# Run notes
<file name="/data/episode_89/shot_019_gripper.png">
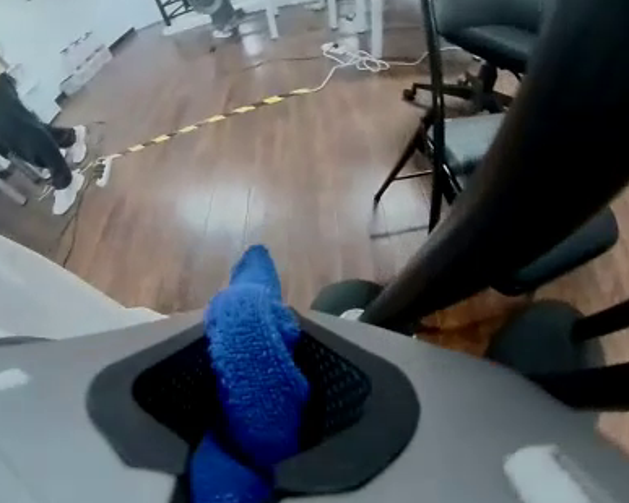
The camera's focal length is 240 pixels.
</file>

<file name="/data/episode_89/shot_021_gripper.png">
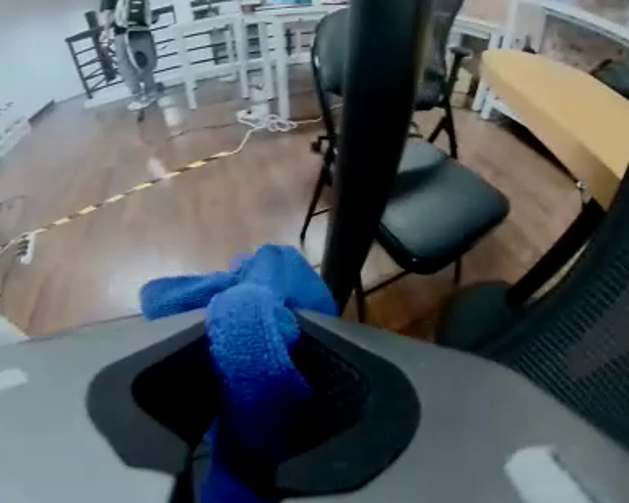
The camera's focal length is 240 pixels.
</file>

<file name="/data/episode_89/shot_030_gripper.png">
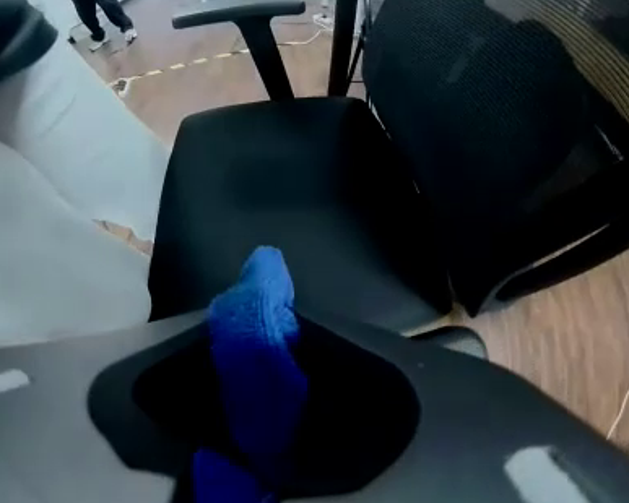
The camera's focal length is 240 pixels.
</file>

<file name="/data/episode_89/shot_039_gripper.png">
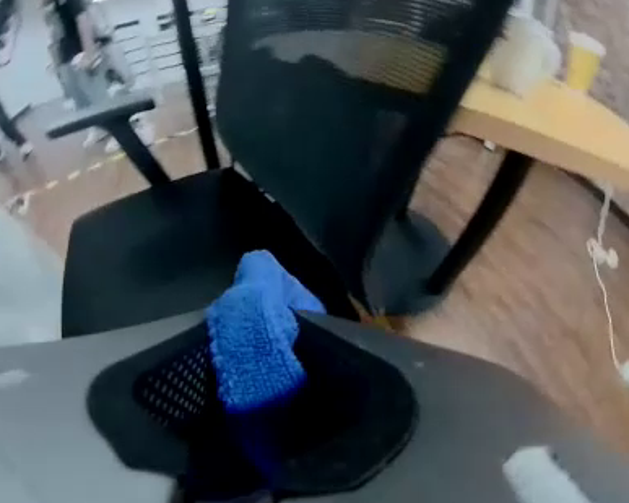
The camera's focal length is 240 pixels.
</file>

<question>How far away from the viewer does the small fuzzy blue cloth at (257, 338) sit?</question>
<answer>approximately 8.8 centimetres</answer>
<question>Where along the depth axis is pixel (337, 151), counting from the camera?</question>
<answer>approximately 25.1 centimetres</answer>
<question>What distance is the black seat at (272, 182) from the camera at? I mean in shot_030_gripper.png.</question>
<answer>approximately 40.9 centimetres</answer>
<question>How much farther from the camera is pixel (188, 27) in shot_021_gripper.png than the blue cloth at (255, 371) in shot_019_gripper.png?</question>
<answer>116.1 centimetres</answer>
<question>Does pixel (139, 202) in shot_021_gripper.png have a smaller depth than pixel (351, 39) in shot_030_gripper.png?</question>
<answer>no</answer>
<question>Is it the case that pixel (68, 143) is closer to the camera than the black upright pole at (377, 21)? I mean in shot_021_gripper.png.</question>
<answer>no</answer>
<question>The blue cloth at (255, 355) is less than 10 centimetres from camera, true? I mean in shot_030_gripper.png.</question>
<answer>yes</answer>
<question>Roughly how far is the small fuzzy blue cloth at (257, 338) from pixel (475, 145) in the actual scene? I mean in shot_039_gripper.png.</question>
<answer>approximately 220.9 centimetres</answer>
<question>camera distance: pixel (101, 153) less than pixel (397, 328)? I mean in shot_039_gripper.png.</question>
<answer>no</answer>
